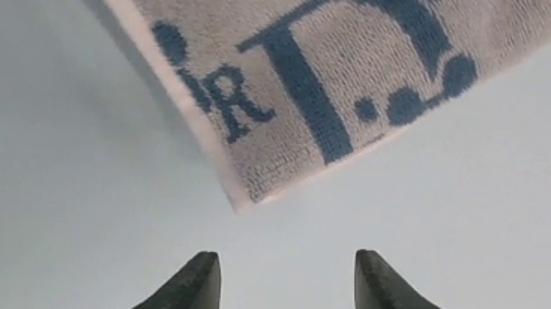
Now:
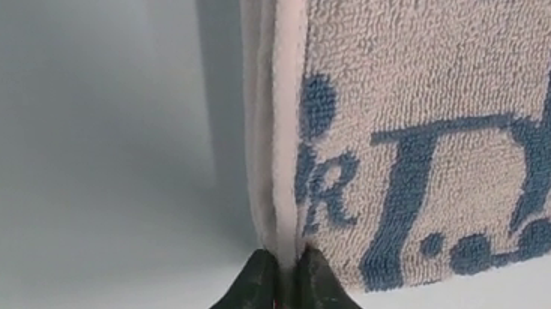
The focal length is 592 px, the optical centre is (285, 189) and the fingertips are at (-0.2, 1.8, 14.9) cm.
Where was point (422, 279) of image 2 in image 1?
[367, 142]
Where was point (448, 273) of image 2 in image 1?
[389, 130]
